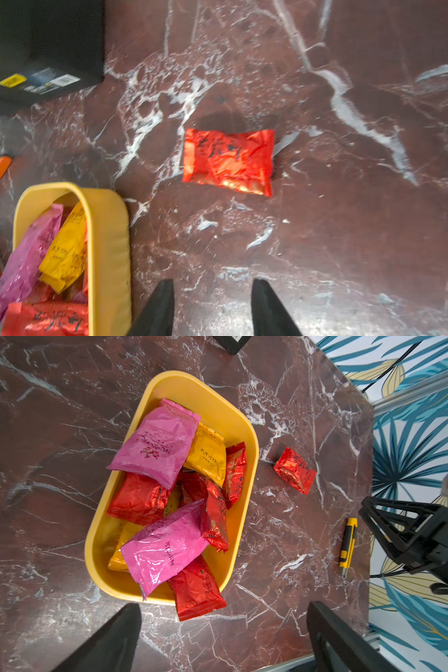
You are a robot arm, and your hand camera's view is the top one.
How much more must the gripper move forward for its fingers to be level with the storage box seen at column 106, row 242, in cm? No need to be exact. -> ~13 centimetres
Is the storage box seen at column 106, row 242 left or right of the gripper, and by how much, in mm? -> 118 millimetres left
